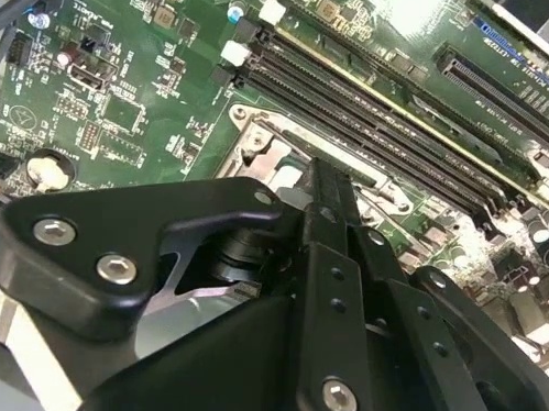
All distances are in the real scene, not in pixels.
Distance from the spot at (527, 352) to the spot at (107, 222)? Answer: approx 250 mm
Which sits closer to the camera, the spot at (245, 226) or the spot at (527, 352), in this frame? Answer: the spot at (245, 226)
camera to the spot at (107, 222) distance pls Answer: Looks like 80 mm.
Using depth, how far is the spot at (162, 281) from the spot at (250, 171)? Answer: 120 mm or so.
